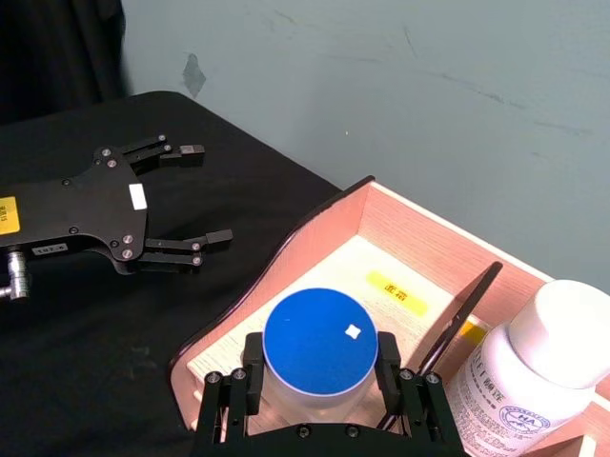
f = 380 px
estimated depth of the white-capped bottle located at (534, 372): 5.8 inches
front-most of the surface at (519, 427), the tiered storage box located at (315, 229): The surface at (519, 427)
estimated 3D distance, the tiered storage box located at (315, 229) to the white-capped bottle located at (534, 372): 5.9 inches
the surface at (354, 180) z-depth: 19.8 inches
camera-to-surface at (134, 233) distance: 9.4 inches
depth of the surface at (355, 358): 6.0 inches
